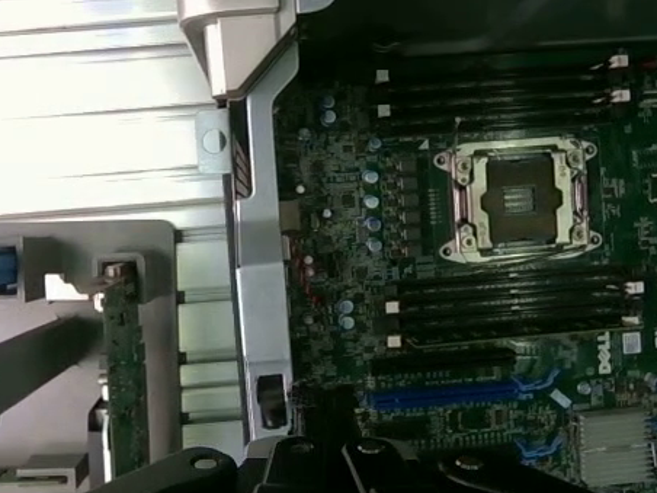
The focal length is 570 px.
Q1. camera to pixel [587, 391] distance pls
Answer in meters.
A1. roughly 0.369m

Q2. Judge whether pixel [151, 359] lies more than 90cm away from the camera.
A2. no

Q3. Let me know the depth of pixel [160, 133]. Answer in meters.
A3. roughly 0.360m

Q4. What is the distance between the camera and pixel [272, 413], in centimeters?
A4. roughly 20.4cm

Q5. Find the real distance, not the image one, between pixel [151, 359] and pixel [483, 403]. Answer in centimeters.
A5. roughly 21.1cm

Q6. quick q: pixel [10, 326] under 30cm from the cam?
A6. no

